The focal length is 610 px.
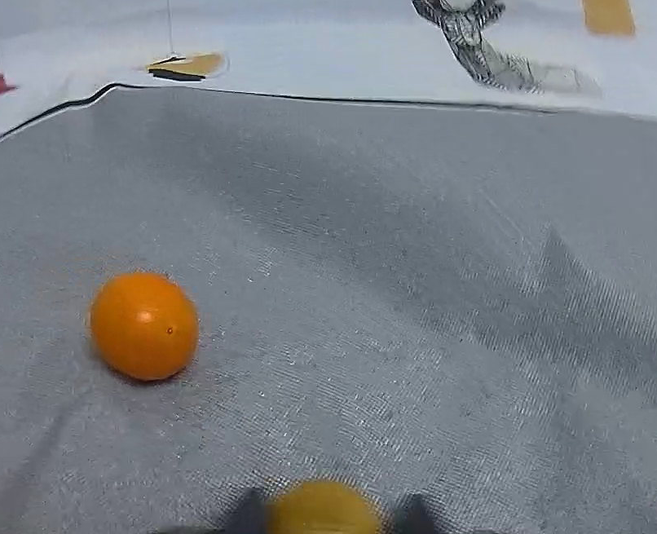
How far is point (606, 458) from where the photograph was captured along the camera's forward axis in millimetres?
164

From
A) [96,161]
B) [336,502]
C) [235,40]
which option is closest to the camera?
[336,502]

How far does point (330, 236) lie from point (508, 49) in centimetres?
30.8

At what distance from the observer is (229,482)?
156mm

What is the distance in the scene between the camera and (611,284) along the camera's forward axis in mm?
221

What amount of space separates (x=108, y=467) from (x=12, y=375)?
0.056 meters

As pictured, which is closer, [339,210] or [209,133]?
[339,210]

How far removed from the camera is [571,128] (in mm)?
372

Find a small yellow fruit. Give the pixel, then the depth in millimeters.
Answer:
[323, 527], 124 millimeters

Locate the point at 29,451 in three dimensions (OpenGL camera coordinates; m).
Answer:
(-0.089, -0.052, -0.159)

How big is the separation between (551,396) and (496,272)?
58 millimetres

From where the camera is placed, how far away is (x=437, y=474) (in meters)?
0.161

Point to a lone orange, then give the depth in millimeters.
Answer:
[143, 327], 181 millimeters

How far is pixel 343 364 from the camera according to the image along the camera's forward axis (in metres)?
0.193

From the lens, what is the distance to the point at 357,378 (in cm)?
18.8

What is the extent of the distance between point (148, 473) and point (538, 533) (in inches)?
4.27

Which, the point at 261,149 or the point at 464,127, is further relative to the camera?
the point at 464,127

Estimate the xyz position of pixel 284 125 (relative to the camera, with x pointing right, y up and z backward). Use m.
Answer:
(-0.022, 0.073, -0.307)

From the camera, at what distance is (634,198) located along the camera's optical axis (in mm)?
299
